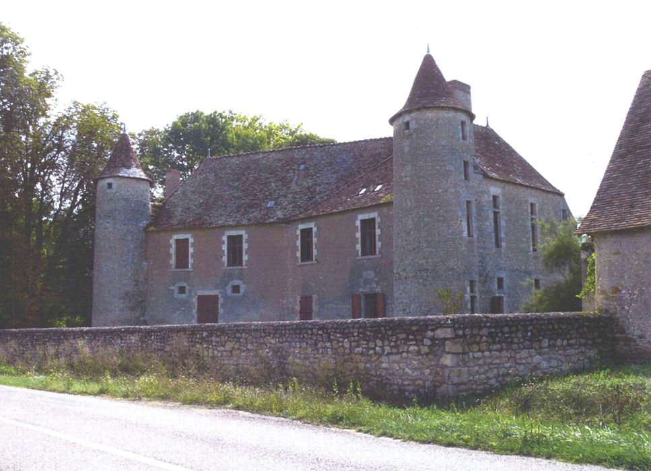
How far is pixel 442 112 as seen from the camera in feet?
72.4

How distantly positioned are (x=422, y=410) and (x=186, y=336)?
7299mm

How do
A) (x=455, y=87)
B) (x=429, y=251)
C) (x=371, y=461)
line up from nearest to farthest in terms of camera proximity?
1. (x=371, y=461)
2. (x=429, y=251)
3. (x=455, y=87)

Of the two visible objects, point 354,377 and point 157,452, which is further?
point 354,377

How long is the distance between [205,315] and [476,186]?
42.7 feet

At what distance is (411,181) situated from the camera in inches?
867

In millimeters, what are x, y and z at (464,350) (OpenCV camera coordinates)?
(2264, 1865, 10930)

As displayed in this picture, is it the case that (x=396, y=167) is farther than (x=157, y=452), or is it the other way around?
(x=396, y=167)

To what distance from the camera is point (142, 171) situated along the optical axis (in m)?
31.2

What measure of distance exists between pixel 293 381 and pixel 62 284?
24789 mm

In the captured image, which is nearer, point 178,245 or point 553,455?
point 553,455

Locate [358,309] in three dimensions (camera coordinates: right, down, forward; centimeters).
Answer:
(121, 272, 2459)

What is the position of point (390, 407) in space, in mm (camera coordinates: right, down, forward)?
(1026, 2731, 10680)

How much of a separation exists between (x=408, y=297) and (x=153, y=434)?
13.7m

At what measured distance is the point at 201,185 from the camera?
3250 cm

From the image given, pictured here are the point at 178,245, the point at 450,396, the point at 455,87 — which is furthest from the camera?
the point at 178,245

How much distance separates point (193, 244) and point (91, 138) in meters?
8.93

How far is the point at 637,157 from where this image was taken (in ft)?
51.7

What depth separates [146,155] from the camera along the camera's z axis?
43.2 metres

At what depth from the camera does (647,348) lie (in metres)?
13.8

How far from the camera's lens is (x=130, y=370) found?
53.9 ft

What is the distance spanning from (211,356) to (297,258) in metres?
12.5

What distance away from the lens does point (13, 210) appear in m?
31.9
